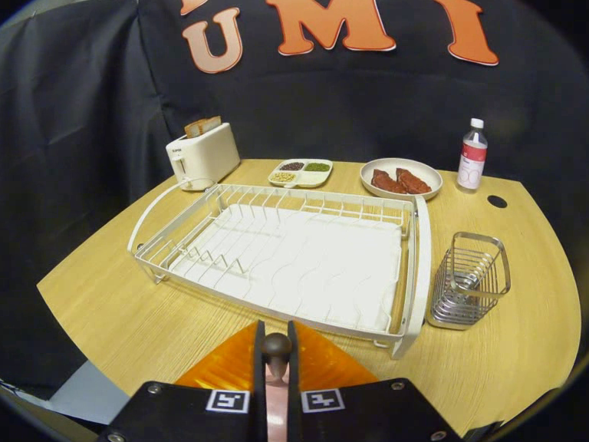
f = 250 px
Input: Estimate the camera's range to point (209, 72). [mm]
Output: 725
Input: Estimate depth: point (416, 163). [mm]
Output: 575
Input: Point (162, 62) or point (146, 332), which one's closer?
Output: point (146, 332)
